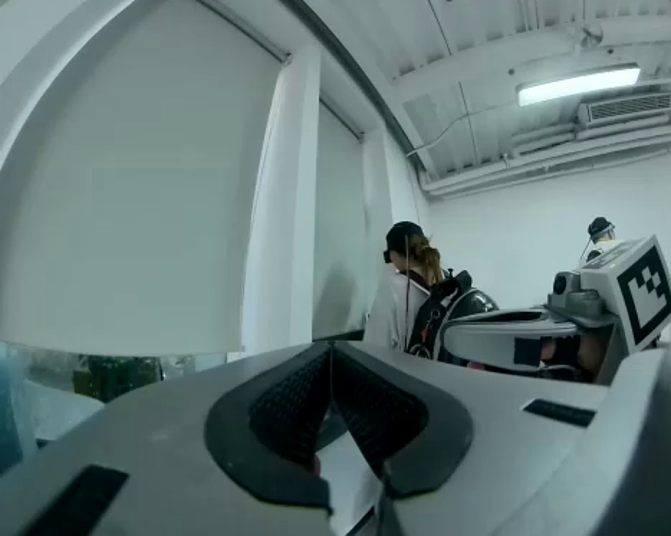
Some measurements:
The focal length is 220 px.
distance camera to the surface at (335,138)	48 in
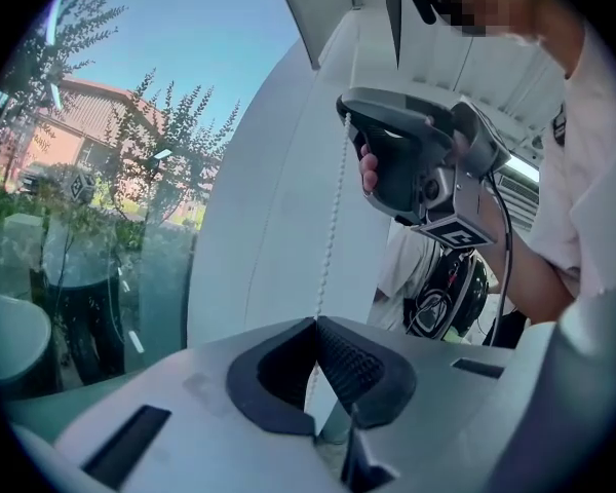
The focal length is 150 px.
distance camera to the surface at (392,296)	22 in
